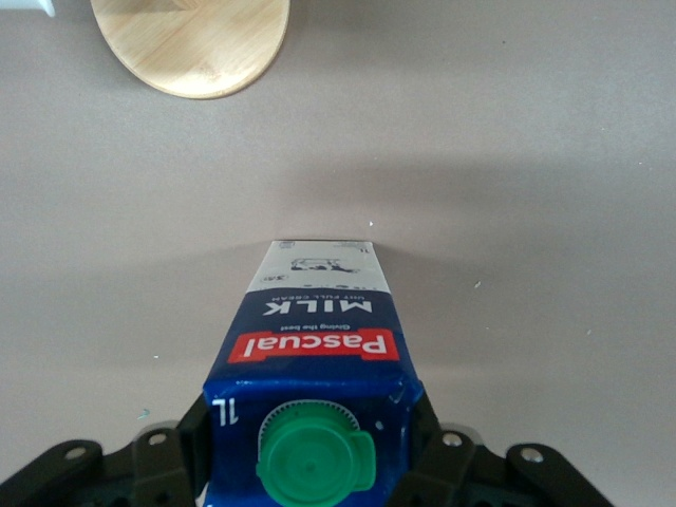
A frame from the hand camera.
How far from the camera would you say the spot at (x=184, y=204) is? Use inches. 11.9 inches
Please determine how far apart the round green cap near (x=315, y=456) and the spot at (x=76, y=431) are. Use inches. 13.5 inches
Estimate the distance from the camera to the round green cap near (x=315, y=456). Use inches. 4.5 inches
Given the spot at (x=369, y=311) and the spot at (x=194, y=271), return the one closer to the camera. the spot at (x=369, y=311)
Which is farther from the spot the photo was taken from, the spot at (x=427, y=180) or the spot at (x=76, y=431)? the spot at (x=76, y=431)
i need the depth for the spot at (x=381, y=241)
Use inches. 12.2 inches
Compute the norm of the vector from the spot at (x=295, y=40) to the spot at (x=184, y=204). Use inches. 5.5 inches
